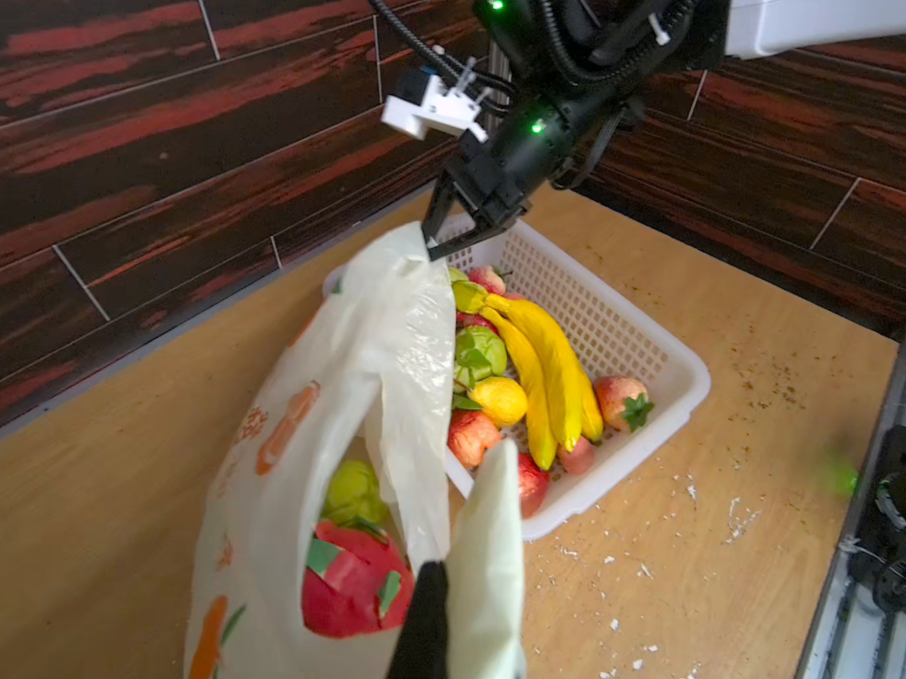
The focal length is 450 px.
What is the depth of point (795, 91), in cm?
57.6
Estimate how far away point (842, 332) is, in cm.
60.1
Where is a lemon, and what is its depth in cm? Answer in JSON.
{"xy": [501, 397], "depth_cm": 46.8}
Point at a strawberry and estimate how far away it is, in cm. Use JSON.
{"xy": [626, 405], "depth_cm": 45.4}
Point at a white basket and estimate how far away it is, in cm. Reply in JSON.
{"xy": [617, 338], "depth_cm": 49.6}
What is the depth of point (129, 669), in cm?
36.4
